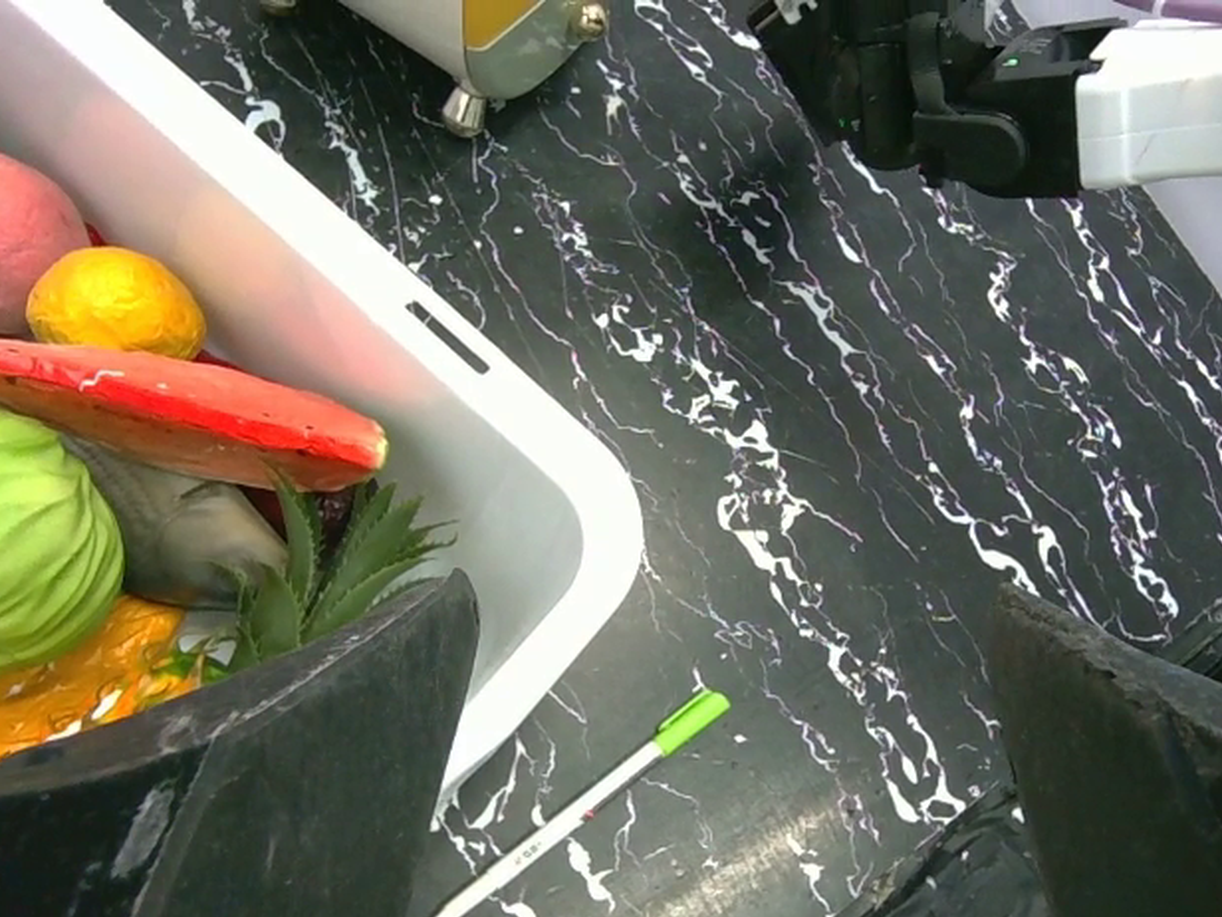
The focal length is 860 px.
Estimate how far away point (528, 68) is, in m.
0.491
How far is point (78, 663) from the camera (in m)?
0.322
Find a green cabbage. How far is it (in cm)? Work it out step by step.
Location: (12, 521)
Opposite edges: (16, 415), (16, 667)
Apparent size = 667 - 415 = 252 px
Physical size ≈ 8.5 cm
Depth = focal length · physical size / apparent size = 860 · 8.5 / 252 = 29.0 cm
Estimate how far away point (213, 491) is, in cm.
34.5
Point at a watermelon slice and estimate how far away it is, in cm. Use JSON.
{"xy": [217, 425], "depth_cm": 29.9}
